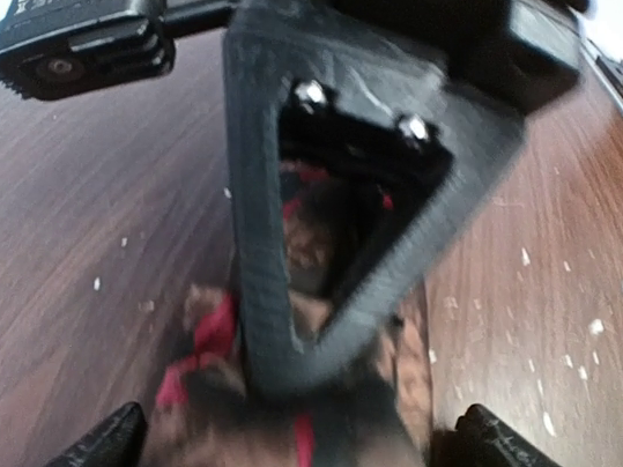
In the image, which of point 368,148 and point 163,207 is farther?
point 163,207

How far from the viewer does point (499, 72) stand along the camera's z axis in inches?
2.48

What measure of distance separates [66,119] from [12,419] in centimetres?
19.4

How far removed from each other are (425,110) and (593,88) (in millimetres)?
328

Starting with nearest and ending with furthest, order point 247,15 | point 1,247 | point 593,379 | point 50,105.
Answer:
point 247,15 → point 593,379 → point 1,247 → point 50,105

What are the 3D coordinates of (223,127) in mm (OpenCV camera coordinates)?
(-47, -57, 200)

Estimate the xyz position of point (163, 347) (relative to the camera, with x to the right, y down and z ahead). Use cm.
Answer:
(-4.7, 3.6, 11.4)

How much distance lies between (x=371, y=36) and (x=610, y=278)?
0.145 meters

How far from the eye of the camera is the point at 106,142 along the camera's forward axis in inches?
7.56

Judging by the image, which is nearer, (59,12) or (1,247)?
(59,12)

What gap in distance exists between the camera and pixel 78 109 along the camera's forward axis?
0.223 m

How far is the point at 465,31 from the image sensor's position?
2.47 inches

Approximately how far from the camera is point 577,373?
0.106m

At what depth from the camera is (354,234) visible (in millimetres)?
103

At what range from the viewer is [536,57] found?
5.4cm

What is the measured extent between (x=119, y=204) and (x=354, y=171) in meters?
0.114

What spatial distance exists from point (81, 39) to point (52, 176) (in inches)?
5.07

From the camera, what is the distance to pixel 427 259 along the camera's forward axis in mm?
78

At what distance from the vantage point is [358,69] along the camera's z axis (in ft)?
0.231

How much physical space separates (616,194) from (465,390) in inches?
6.16

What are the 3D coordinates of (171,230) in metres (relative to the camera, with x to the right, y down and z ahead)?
(-0.056, -0.001, 0.148)

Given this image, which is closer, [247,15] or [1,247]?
[247,15]

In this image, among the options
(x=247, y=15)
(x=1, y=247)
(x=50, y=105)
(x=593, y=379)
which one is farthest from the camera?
(x=50, y=105)
